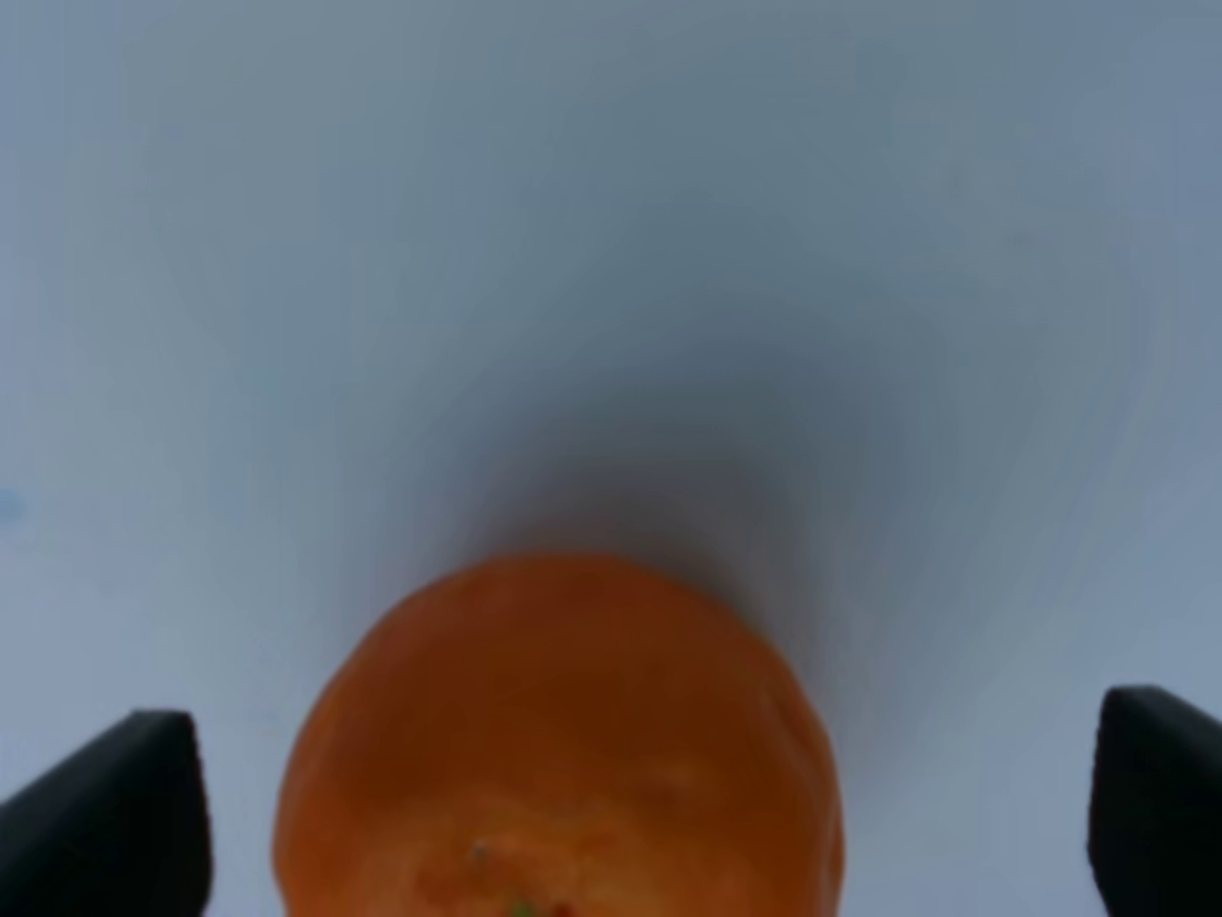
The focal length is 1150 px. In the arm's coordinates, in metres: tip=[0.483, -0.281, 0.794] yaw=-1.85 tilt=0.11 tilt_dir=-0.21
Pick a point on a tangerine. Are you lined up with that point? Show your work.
Tangerine: at (558, 746)
Where the gripper would land: (649, 699)
Error right in the picture ≈ -0.010 m
Error up in the picture ≈ -0.004 m
Picture right, in the arm's axes = (cos(yaw), sin(yaw)) = (cos(-1.85), sin(-1.85)) = (-0.276, -0.961)
Picture up, in the arm's axes = (-sin(yaw), cos(yaw)) = (0.961, -0.276)
Move = error right × picture right + error up × picture up = -0.010 × (-0.276, -0.961) + (-0.004) × (0.961, -0.276) = (-0.001, 0.011) m
Goal = tip + move = (0.483, -0.281) + (-0.001, 0.011) = (0.482, -0.270) m
Length of the move = √((-0.001)² + 0.011²) = 0.011 m
Lined up (within 0.02 m)? 0.011 < 0.02, so yes
